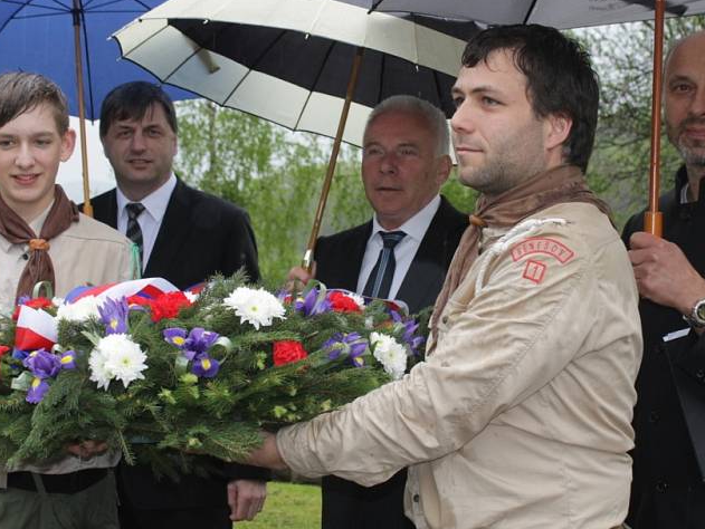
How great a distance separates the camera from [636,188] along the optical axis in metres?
15.1

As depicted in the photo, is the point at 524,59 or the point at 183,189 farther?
the point at 183,189

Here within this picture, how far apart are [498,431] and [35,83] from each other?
6.75ft

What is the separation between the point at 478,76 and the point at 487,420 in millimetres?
894

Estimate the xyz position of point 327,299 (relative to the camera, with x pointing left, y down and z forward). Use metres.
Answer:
(0.07, 0.11, 3.21)

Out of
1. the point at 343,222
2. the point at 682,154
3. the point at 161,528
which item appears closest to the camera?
the point at 682,154

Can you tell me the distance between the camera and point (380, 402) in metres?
2.60

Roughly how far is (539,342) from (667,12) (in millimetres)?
2334

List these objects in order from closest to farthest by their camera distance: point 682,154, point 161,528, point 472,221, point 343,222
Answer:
point 472,221 → point 682,154 → point 161,528 → point 343,222

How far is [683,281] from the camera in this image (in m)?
3.23

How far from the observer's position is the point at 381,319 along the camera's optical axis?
131 inches

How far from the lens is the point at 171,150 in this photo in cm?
514

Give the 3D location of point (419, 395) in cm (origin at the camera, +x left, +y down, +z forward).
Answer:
(-16, 31, 252)

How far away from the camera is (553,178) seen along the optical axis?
9.01ft

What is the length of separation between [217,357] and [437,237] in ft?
6.30

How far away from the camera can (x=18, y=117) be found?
360 centimetres

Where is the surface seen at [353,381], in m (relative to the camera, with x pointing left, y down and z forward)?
(0.00, 0.31, 2.82)

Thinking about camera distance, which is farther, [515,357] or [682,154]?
[682,154]

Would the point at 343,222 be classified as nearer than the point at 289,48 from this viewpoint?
No

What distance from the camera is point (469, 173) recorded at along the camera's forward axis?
9.03ft

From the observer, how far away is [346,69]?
5151mm

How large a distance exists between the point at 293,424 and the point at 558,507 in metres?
0.71

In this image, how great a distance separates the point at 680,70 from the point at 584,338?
1652 mm
